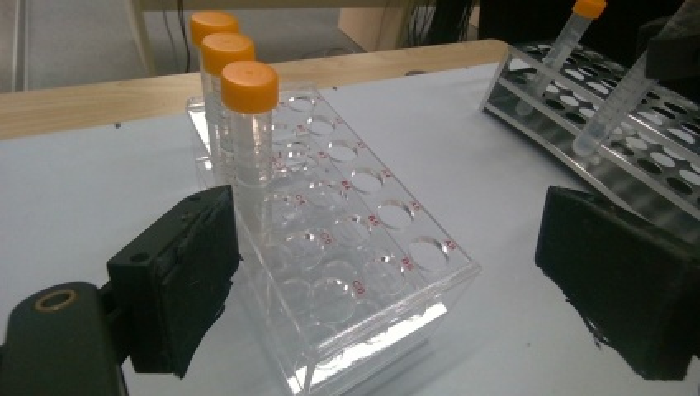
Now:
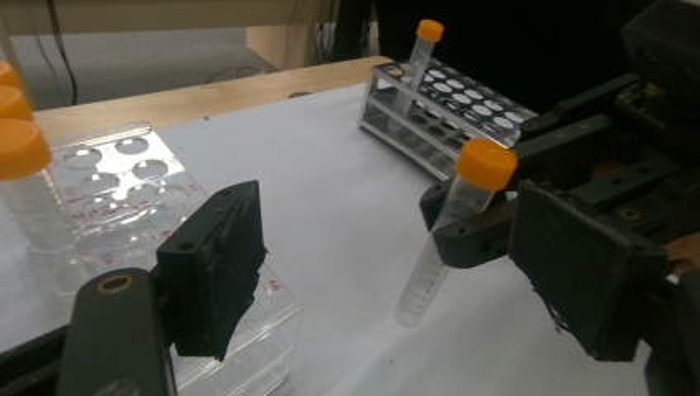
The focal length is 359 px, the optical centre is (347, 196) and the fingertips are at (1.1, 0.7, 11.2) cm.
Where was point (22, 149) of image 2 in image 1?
[263, 86]
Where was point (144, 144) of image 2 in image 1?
[309, 102]
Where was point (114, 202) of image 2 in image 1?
[293, 150]
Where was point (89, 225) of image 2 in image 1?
[278, 166]
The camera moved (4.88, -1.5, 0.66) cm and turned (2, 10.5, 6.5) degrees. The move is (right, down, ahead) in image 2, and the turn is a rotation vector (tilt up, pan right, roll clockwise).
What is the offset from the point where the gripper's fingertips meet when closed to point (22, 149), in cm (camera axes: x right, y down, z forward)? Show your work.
In image 1: (263, 86)
Lens distortion: small
With the camera's turn undone = (263, 86) rotated by (-2, -10.5, -6.5) degrees = (179, 107)
Parallax in x = 179 - 22 = 157 px
Pixels from centre = 179 - 347 = -168 px
Depth = (focal length · move right - pixels from centre · move ahead) / parallax = (359 · 4.88 - (-168) · 0.66) / 157 = (1751.92 - (-110.88)) / 157 = 1862.8 / 157 = 11.9 cm
Right of the camera = (x - centre x) · depth / focal length = (22 - 347) · 11.9 / 359 = -10.8 cm
Down from the camera = (y - centre y) · depth / focal length = (149 - 196) · 11.9 / 359 = -1.6 cm
From the fingertips = (right, down, depth) - fingertips = (-10.8, -1.6, 11.9) - (1.1, 0.7, 11.2) = (-11.9, -2.3, 0.7) cm
Between the fingers? no
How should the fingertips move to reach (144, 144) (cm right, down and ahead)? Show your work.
In image 1: (309, 102)
Lens distortion: small
With the camera's turn undone = (309, 102) rotated by (-2, -10.5, -6.5) degrees = (231, 121)
Parallax in x = 231 - 144 = 87 px
Pixels from centre = 231 - 347 = -116 px
Depth = (focal length · move right - pixels from centre · move ahead) / parallax = (359 · 4.88 - (-116) · 0.66) / 87 = (1751.92 - (-76.56)) / 87 = 1828.48 / 87 = 21.0 cm
Right of the camera = (x - centre x) · depth / focal length = (144 - 347) · 21.0 / 359 = -11.9 cm
Down from the camera = (y - centre y) · depth / focal length = (144 - 196) · 21.0 / 359 = -3.0 cm
From the fingertips = (right, down, depth) - fingertips = (-11.9, -3.0, 21.0) - (1.1, 0.7, 11.2) = (-13.0, -3.7, 9.8) cm
Between the fingers? no
